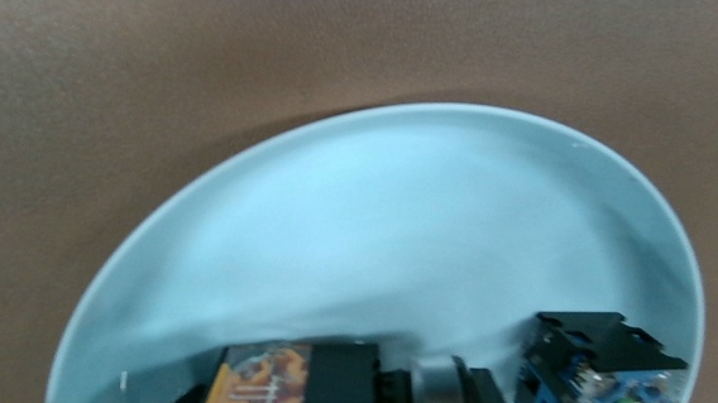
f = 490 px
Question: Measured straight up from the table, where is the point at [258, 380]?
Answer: Around 1.8 cm.

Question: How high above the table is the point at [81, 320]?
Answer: Around 1.8 cm.

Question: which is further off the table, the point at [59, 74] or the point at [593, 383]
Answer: The point at [593, 383].

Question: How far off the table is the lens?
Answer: Around 11.9 cm.

